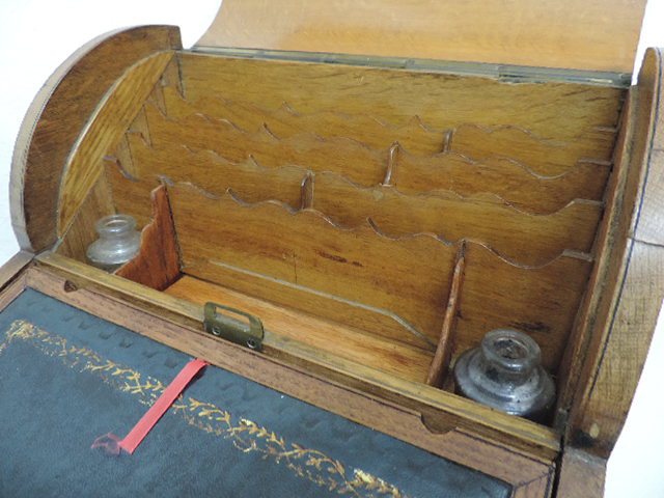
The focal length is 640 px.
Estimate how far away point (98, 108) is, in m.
0.413
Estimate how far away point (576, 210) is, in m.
0.310
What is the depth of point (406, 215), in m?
0.350
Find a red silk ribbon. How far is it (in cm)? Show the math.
Pixel: (151, 412)
Edge pixels: (109, 451), (204, 360)
Apparent size = √((204 − 109)² + (451 − 360)²) = 132 px
Physical size ≈ 6.1 cm
Depth = focal length × physical size / apparent size = 640 × 6.1 / 132 = 29.6 cm
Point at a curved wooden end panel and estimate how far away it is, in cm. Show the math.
Pixel: (67, 123)
Edge pixels: (11, 221), (130, 28)
Apparent size = √((130 − 11)² + (221 − 28)²) = 227 px
Physical size ≈ 13.8 cm
Depth = focal length × physical size / apparent size = 640 × 13.8 / 227 = 38.9 cm
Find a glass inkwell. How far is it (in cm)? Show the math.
Pixel: (506, 375)
Edge pixels: (465, 352), (553, 402)
Apparent size = √((553 − 465)² + (402 − 352)²) = 101 px
Physical size ≈ 4.7 cm
Depth = focal length × physical size / apparent size = 640 × 4.7 / 101 = 29.8 cm
